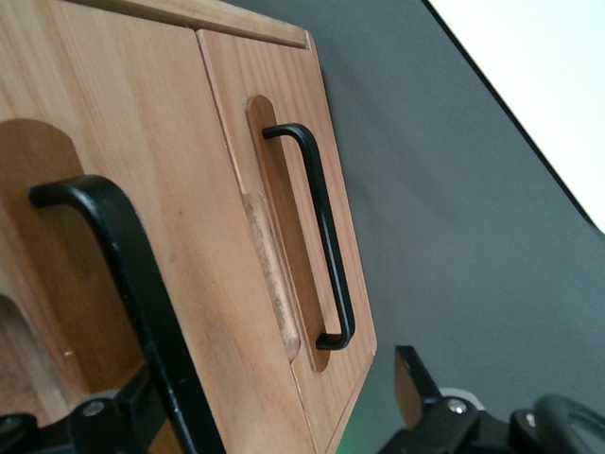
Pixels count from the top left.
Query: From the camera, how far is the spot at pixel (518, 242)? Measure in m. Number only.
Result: 0.317
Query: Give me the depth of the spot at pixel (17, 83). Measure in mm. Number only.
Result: 118
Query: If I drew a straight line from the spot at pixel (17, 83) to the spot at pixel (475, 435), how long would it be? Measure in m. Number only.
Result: 0.169
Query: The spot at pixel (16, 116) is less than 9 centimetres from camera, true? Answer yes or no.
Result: No
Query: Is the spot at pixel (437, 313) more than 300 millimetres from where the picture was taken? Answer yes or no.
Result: Yes
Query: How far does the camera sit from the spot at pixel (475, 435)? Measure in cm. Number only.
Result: 8.7
